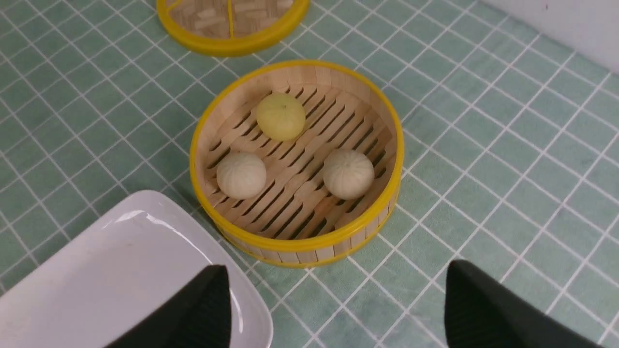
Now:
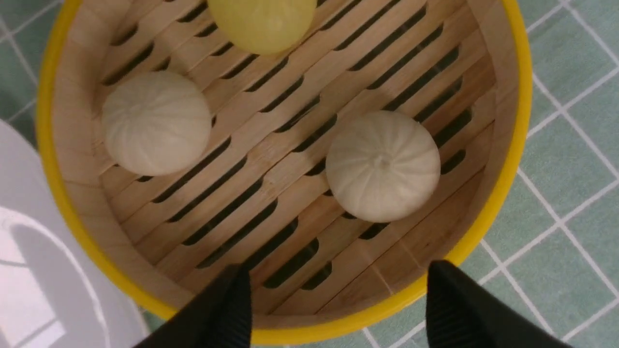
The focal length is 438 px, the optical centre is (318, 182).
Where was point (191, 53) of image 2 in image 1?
[249, 148]
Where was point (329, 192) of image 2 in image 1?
[327, 195]
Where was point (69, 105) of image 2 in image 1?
[200, 173]
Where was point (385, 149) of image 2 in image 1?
[348, 161]
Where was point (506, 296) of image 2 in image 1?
[424, 233]
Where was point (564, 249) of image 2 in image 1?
[446, 207]
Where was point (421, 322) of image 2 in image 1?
[386, 254]
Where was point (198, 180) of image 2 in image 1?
[262, 201]
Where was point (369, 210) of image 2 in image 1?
[346, 189]
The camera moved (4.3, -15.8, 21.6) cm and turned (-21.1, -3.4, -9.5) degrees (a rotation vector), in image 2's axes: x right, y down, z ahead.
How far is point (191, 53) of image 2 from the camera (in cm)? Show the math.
Match in image 1: (249, 148)
Lens distortion: small
Without the rotation = (249, 148) rotated by (21.1, 3.4, 9.5) degrees = (291, -36)
Disparity in x = 291 - 191 = 100 px
Pixels from centre = 291 - 318 = -27 px
Depth = (focal length × move right - pixels from centre × move ahead) / disparity = (438 × 4.3 - (-27) × 21.6) / 100 = (1883.4 - (-583.2)) / 100 = 2466.6 / 100 = 24.7 cm
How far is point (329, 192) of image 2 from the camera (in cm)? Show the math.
Match in image 1: (327, 195)
Lens distortion: small
Without the rotation = (327, 195) rotated by (21.1, 3.4, 9.5) degrees = (366, 32)
Disparity in y = 32 - 192 = -160 px
Pixels from centre = 32 - 182 = -150 px
Depth = (focal length × move down - pixels from centre × move ahead) / disparity = (438 × (-15.8) - (-150) × 21.6) / (-160) = (-6920.4 - (-3240)) / (-160) = -3680.4 / (-160) = 23.0 cm
